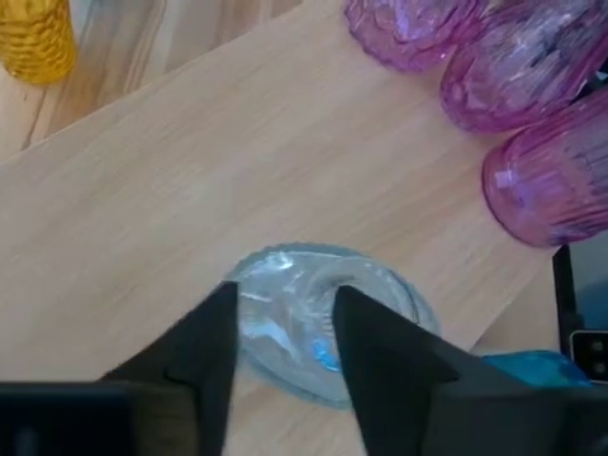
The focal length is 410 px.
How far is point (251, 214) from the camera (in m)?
0.188
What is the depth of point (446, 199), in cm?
21.4
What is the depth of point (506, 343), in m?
0.367
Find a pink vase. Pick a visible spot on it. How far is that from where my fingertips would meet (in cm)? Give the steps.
Where the fingertips would meet: at (292, 302), depth ≈ 11.0 cm
Pink vase: at (408, 32), depth ≈ 21.8 cm
Ahead = object depth − fingertip depth = 21.8 − 11.0 = 10.8 cm
Right of the fingertips ≈ 7.2 cm
Down from the fingertips ≈ -12.5 cm
Straight-line distance = √(ahead² + right² + down²) = √(10.8² + 7.2² + (-12.5)²) = 18.0 cm
